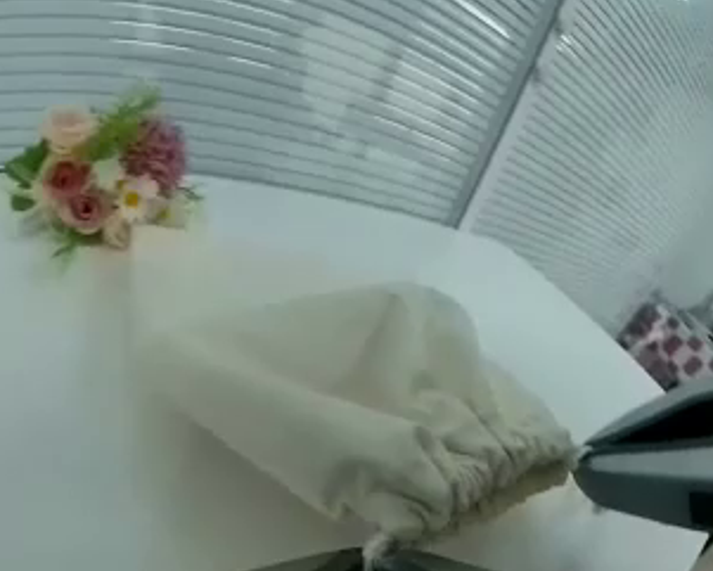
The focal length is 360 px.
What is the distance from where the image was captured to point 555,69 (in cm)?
58.4

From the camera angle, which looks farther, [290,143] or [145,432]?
[290,143]

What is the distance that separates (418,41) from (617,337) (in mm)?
1417

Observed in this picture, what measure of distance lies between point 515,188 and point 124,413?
755 mm

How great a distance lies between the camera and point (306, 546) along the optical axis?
0.388 ft

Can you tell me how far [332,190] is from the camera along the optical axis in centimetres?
57.5

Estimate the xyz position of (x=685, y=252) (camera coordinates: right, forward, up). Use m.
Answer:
(1.337, 1.182, 0.209)

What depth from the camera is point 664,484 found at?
0.098 m

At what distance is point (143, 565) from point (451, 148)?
67.2 centimetres

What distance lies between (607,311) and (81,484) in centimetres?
147.4

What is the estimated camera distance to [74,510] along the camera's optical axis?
99 millimetres

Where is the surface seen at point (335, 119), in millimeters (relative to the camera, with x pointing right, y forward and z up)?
(-31, 520, 243)

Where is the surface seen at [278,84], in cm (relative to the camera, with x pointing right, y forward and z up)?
(-10.2, 46.4, 27.2)

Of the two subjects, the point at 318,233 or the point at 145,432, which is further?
the point at 318,233

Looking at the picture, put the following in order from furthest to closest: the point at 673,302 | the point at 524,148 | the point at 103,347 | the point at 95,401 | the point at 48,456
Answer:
the point at 673,302, the point at 524,148, the point at 103,347, the point at 95,401, the point at 48,456

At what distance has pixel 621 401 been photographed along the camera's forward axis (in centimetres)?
33.7

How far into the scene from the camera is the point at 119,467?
12.2 cm

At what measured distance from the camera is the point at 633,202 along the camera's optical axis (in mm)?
883

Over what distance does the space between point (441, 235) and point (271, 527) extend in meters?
0.539

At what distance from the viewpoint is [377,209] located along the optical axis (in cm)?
58.7

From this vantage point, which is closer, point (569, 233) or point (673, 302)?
point (569, 233)

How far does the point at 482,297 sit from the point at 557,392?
15.6 centimetres

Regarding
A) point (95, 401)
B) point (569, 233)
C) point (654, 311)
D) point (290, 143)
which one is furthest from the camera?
point (654, 311)
